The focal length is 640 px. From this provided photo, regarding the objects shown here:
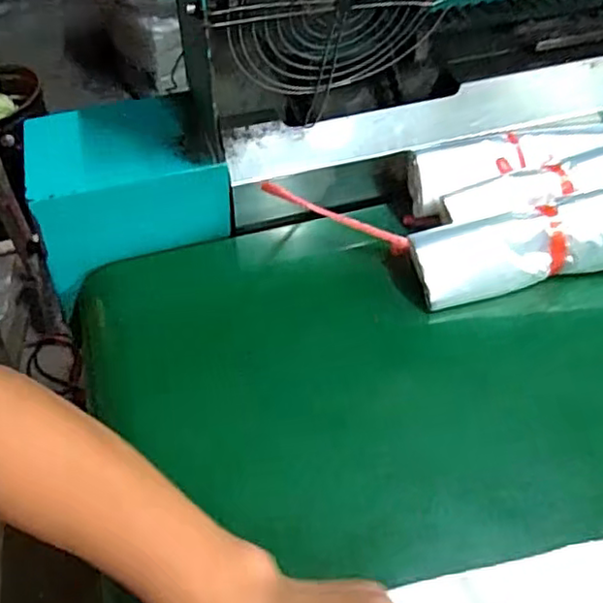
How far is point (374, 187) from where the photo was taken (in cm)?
62.7

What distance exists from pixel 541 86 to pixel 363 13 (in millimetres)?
221

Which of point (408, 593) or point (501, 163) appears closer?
point (408, 593)

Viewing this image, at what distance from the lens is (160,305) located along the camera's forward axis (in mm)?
601

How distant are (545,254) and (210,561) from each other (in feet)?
1.121

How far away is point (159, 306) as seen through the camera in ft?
1.977

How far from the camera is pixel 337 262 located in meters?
0.600

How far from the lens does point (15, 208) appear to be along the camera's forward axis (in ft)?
4.107

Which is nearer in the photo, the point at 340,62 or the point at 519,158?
the point at 340,62

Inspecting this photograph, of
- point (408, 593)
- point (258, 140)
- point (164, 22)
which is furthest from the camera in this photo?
point (164, 22)

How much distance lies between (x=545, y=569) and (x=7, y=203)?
1165mm

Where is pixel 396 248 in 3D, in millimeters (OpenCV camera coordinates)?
(78, -48, 551)

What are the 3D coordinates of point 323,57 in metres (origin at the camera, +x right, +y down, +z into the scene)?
(0.016, -0.189, 0.480)

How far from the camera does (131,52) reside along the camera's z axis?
5.577 ft

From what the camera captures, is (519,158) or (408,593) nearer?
(408,593)

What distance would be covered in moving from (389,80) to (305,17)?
16.1 cm

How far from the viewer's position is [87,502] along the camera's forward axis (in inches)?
12.87

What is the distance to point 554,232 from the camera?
52.5 cm

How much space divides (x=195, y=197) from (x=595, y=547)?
36.6 cm

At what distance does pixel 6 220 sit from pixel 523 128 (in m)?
1.052

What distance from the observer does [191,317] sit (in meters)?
0.609

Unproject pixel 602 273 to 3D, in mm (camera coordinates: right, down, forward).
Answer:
(239, -27, 550)

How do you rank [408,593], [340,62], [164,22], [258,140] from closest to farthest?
1. [408,593]
2. [340,62]
3. [258,140]
4. [164,22]
